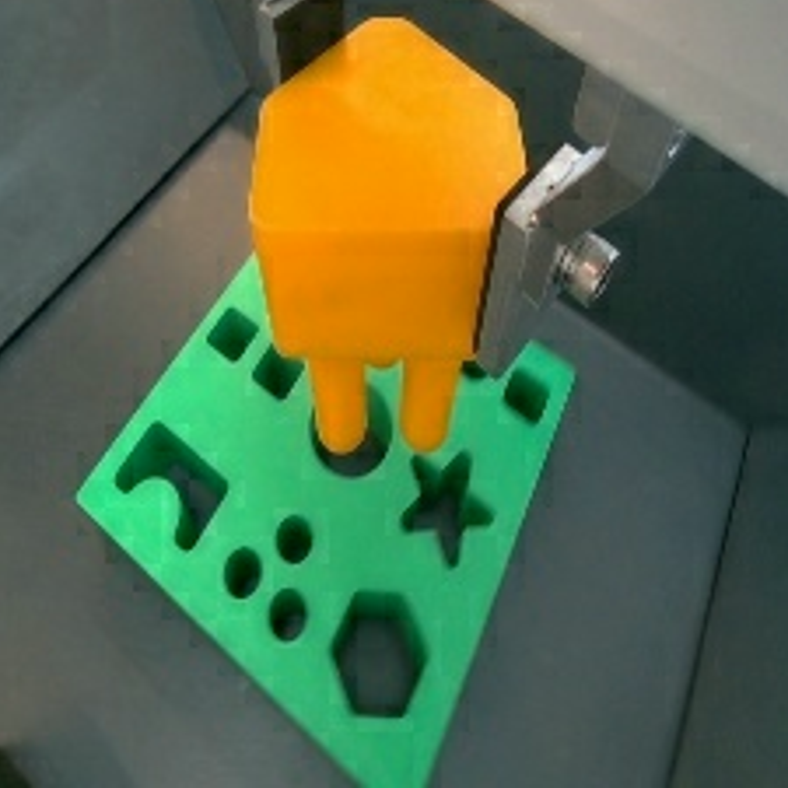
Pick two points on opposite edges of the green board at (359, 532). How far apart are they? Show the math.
True span: about 23.9 cm
Endpoints: (113, 442), (497, 583)
Apparent span = sqrt((497 - 113)^2 + (583 - 442)^2) = 409 px
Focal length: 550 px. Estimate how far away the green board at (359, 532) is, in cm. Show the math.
Distance from the camera = focal length * true span / apparent span = 550 * 23.9 / 409 = 32.1 cm
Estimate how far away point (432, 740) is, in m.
0.276
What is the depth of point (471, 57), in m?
0.411
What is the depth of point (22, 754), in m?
0.309
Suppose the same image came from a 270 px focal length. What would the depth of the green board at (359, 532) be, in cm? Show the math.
Distance from the camera = focal length * true span / apparent span = 270 * 23.9 / 409 = 15.8 cm
